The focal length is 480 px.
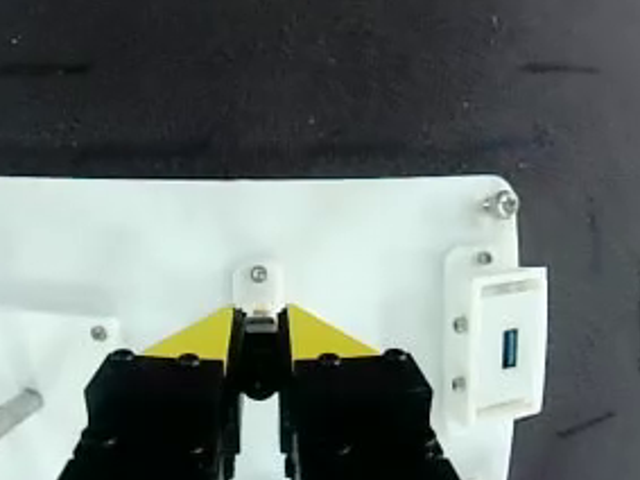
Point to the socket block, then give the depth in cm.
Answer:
[496,340], 14.2 cm

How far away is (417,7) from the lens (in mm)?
170

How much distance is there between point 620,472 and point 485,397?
0.422 feet

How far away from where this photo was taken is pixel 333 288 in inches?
6.06

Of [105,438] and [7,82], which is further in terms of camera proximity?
[7,82]

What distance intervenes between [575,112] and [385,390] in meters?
0.158

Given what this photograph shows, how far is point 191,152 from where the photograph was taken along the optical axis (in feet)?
0.505

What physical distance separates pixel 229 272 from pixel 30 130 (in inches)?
3.41

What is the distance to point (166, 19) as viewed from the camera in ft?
0.500

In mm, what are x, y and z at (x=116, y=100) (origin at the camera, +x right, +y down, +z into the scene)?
(-70, -46, 149)

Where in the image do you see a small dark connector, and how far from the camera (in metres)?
[256, 354], 0.103 metres

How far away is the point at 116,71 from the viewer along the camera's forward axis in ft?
0.490

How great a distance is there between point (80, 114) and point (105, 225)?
42 millimetres

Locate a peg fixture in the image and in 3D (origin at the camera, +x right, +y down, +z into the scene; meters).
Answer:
(3, 417), at (-0.085, 0.055, 0.106)

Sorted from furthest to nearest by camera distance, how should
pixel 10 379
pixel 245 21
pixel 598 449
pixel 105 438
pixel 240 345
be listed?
pixel 598 449
pixel 245 21
pixel 10 379
pixel 240 345
pixel 105 438

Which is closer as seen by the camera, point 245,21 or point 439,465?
point 439,465

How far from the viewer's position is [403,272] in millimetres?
158

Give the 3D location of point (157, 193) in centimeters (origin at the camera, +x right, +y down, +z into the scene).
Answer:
(-5.1, -1.4, 14.5)

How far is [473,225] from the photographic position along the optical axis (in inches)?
6.38

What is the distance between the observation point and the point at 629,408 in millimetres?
186
